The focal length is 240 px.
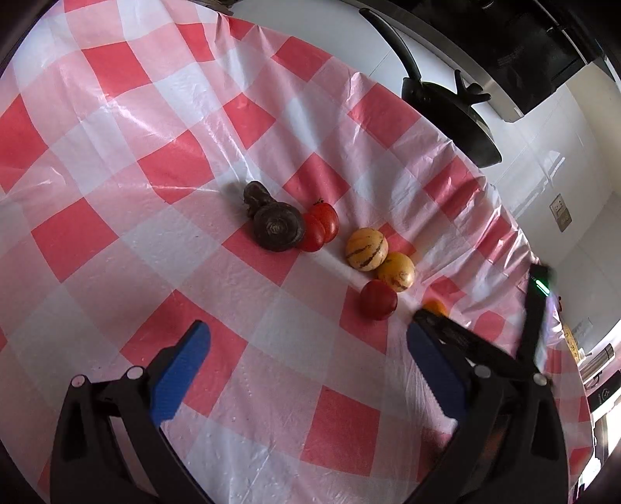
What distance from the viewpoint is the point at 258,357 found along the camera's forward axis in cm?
13.1

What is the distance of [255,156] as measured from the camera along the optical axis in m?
0.23

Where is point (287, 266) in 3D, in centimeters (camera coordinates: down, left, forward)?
(1.0, 1.9, 19.9)

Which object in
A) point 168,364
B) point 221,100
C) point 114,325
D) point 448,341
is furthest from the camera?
point 221,100

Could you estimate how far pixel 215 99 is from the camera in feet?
0.59

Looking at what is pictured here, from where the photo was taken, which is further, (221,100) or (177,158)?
(221,100)

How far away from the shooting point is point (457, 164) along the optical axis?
0.652 ft

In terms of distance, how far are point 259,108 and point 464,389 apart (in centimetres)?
28.4

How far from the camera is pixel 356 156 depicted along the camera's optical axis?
23.0 centimetres

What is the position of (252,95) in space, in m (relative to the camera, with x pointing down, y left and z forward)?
(-0.177, 0.064, 0.218)

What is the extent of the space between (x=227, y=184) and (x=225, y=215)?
1.50 inches

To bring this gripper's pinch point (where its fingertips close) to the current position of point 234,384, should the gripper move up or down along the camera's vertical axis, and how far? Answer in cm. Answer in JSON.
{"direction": "down", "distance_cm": 3.5}

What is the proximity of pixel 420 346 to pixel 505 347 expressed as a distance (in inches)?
13.50

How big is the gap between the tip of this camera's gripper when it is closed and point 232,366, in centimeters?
5.3

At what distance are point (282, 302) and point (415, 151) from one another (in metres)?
0.19

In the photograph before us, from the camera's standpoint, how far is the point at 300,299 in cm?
18.3

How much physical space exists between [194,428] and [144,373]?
0.158 ft

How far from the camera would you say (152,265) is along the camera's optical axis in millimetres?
127

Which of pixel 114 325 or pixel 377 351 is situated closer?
pixel 114 325

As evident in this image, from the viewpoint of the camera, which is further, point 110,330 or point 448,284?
point 448,284

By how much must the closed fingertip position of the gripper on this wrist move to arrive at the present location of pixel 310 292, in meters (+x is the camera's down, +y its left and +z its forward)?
(-0.004, -0.001, 0.064)

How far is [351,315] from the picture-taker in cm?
20.3

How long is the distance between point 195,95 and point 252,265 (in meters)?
0.16

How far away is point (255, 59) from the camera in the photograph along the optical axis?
0.20m

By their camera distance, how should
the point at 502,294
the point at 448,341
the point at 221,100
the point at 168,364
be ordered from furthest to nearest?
the point at 502,294
the point at 221,100
the point at 448,341
the point at 168,364

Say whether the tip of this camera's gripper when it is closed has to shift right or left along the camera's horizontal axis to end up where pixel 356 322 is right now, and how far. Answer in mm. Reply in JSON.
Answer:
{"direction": "right", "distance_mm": 41}

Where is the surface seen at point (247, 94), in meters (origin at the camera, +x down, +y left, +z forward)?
(-0.180, 0.070, 0.218)
